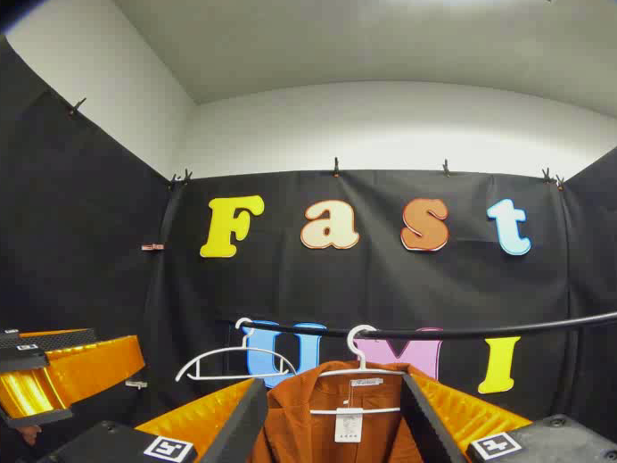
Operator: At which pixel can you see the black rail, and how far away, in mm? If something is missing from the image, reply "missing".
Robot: (472, 333), 341 millimeters
